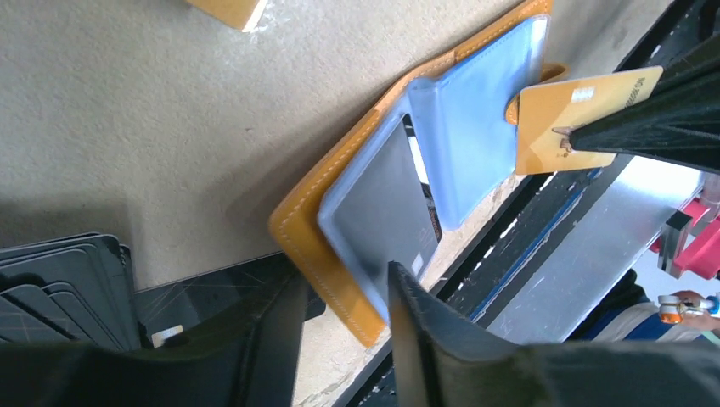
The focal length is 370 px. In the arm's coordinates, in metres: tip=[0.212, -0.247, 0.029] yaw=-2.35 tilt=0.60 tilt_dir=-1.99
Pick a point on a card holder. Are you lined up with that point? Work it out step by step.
Card holder: pixel (458, 102)
Spot straight below the gripper: (346, 266)
Offset right in the picture ≈ 0.060 m
Offset up in the picture ≈ 0.054 m
Picture right, in the arm's axes = (cos(yaw), sin(yaw)) = (cos(-2.35), sin(-2.35)) = (-0.703, -0.711)
Picture up, in the arm's axes = (-sin(yaw), cos(yaw)) = (0.711, -0.703)
Move = offset right * picture right + offset up * picture up = 0.060 * (-0.703, -0.711) + 0.054 * (0.711, -0.703) = (-0.004, -0.081) m
Goal = tip + move = (0.212, -0.247) + (-0.004, -0.081) = (0.208, -0.328) m
Distance to move = sqrt((-0.004)^2 + (-0.081)^2) = 0.081 m
Lined up (within 0.02 m)? 0.081 >= 0.02, so no
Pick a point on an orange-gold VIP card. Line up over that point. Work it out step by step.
Orange-gold VIP card: pixel (561, 105)
Spot straight below the gripper: (346, 266)
Offset right in the picture ≈ 0.119 m
Offset up in the picture ≈ 0.045 m
Picture right, in the arm's axes = (cos(yaw), sin(yaw)) = (cos(-2.35), sin(-2.35)) = (-0.703, -0.711)
Picture up, in the arm's axes = (-sin(yaw), cos(yaw)) = (0.711, -0.703)
Move = offset right * picture right + offset up * picture up = 0.119 * (-0.703, -0.711) + 0.045 * (0.711, -0.703) = (-0.052, -0.116) m
Goal = tip + move = (0.212, -0.247) + (-0.052, -0.116) = (0.160, -0.363) m
Distance to move = sqrt((-0.052)^2 + (-0.116)^2) = 0.127 m
Lined up before moving (within 0.02 m)? 0.127 >= 0.02, so no
